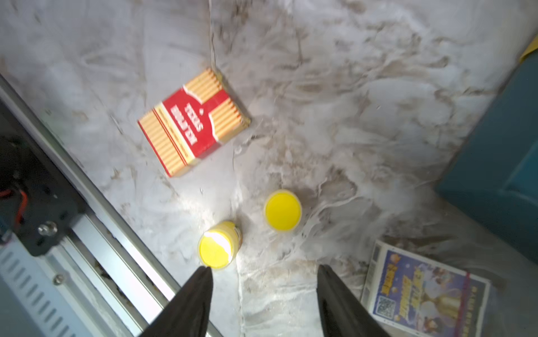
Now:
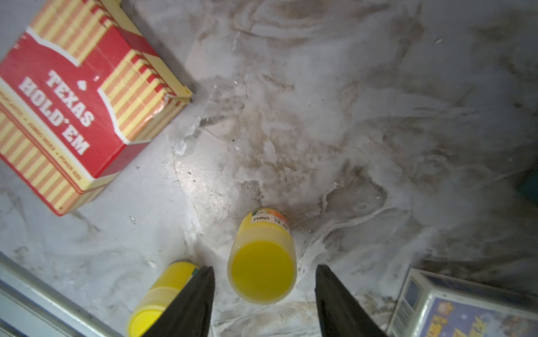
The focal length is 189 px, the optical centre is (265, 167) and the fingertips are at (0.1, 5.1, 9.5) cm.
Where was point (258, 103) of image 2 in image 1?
[284, 130]
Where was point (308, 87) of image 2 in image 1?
[311, 124]
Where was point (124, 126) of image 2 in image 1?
[217, 132]
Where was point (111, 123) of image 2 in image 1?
[211, 130]
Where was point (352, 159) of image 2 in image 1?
[335, 164]
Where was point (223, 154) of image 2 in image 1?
[261, 156]
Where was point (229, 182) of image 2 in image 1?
[263, 172]
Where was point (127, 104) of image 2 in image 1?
[221, 122]
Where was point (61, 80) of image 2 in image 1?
[191, 108]
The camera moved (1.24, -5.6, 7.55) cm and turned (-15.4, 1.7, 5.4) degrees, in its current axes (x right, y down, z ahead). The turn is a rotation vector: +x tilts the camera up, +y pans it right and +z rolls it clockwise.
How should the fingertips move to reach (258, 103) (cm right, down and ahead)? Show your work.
In image 1: (284, 130)
Lens distortion: small
Without the rotation = (284, 130) rotated by (15.4, -1.7, -5.4) degrees = (273, 72)
Shift in y = 72 - 103 = -31 px
Pixels from centre = 72 - 167 = -95 px
Depth = (focal length · move down - pixels from centre · move ahead) / shift = (189 · (-5.6) - (-95) · 7.55) / (-31) = (-1058.4 - (-717.25)) / (-31) = -341.15 / (-31) = 11.0 cm
Right of the camera ≈ -0.4 cm
Down from the camera ≈ -3.5 cm
From the fingertips = (right, down, depth) - fingertips = (-0.4, -3.5, 11.0) - (0.1, 5.1, 9.5) = (-0.5, -8.6, 1.5) cm
Would the fingertips close on that exact spot? no
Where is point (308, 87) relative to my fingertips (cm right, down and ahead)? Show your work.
In image 1: (311, 124)
Lens distortion: small
Without the rotation = (311, 124) rotated by (15.4, -1.7, -5.4) degrees = (303, 62)
Shift in y = 62 - 87 = -25 px
Pixels from centre = 62 - 167 = -105 px
Depth = (focal length · move down - pixels from centre · move ahead) / shift = (189 · (-5.6) - (-105) · 7.55) / (-25) = (-1058.4 - (-792.75)) / (-25) = -265.65 / (-25) = 10.6 cm
Right of the camera ≈ 2.4 cm
Down from the camera ≈ -4.2 cm
From the fingertips = (right, down, depth) - fingertips = (2.4, -4.2, 10.6) - (0.1, 5.1, 9.5) = (2.3, -9.3, 1.1) cm
Would the fingertips close on that exact spot? no
